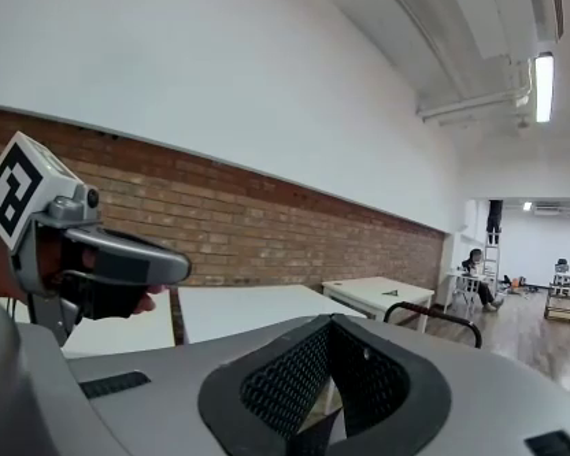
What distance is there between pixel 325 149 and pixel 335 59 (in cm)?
77.0

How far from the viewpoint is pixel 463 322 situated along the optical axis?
0.665m

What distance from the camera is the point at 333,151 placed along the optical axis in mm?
1334

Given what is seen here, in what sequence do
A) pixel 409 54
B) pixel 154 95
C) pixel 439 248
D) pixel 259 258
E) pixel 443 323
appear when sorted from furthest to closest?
1. pixel 439 248
2. pixel 443 323
3. pixel 409 54
4. pixel 259 258
5. pixel 154 95

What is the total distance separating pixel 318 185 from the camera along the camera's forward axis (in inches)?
50.93

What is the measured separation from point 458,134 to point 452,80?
55.63 inches

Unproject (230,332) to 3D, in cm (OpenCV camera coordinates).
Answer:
(-20.3, 37.2, 71.4)

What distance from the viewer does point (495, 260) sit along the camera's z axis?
10.176ft

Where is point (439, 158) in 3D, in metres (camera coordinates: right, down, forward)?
(2.125, -0.985, 2.276)

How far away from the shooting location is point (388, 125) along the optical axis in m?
1.641

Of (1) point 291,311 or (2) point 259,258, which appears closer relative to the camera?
(1) point 291,311

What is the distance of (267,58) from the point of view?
3.349 feet

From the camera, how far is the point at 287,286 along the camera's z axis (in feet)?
4.443

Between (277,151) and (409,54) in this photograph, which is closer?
(277,151)

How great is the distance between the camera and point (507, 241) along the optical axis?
3.244 m

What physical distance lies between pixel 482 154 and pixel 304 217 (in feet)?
11.087

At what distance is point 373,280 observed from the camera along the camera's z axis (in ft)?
5.799

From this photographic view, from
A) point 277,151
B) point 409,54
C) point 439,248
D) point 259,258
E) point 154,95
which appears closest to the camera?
point 154,95

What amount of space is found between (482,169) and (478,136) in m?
0.597

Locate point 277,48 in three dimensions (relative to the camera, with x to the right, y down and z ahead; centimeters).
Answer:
(-9.8, -110.2, 103.7)

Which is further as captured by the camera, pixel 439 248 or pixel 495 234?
pixel 495 234

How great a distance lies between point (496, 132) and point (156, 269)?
4218 mm

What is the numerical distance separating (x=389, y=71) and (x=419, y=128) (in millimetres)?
787
